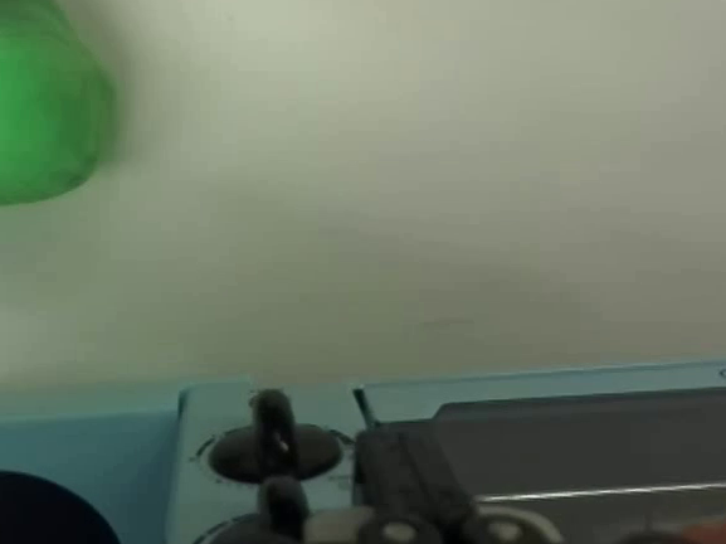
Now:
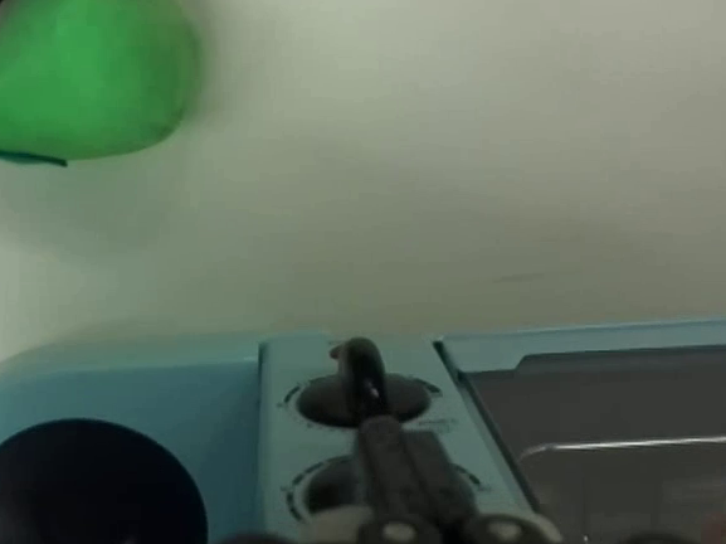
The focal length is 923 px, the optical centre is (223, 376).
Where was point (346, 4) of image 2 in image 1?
[264, 51]
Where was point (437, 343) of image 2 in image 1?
[357, 391]
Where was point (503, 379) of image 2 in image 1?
[421, 429]
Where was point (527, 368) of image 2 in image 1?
[445, 417]
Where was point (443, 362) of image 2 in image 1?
[361, 411]
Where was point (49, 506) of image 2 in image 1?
out of view
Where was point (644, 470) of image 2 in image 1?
[559, 522]
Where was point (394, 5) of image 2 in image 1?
[311, 53]
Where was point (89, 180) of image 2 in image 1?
[8, 226]
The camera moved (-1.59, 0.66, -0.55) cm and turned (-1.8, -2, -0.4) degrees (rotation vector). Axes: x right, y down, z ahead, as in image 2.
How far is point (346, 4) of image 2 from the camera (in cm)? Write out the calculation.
In image 1: (264, 51)
Lens distortion: small
With the camera's turn undone = (264, 51) rotated by (1.8, 2, 0.4) degrees = (299, 18)
Shift in x = 299 - 346 = -47 px
Pixels from centre = 299 - 223 = 76 px
Depth = (focal length · move right - pixels from centre · move ahead) / shift = (923 · (-1.59) - 76 · (-0.55)) / (-47) = (-1467.57 - (-41.8)) / (-47) = -1425.77 / (-47) = 30.3 cm
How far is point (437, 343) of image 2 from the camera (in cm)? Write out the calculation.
In image 1: (357, 391)
Lens distortion: small
With the camera's turn undone = (357, 391) rotated by (1.8, 2, 0.4) degrees = (390, 363)
Shift in x = 390 - 437 = -47 px
Pixels from centre = 390 - 223 = 167 px
Depth = (focal length · move right - pixels from centre · move ahead) / shift = (923 · (-1.59) - 167 · (-0.55)) / (-47) = (-1467.57 - (-91.85)) / (-47) = -1375.72 / (-47) = 29.3 cm
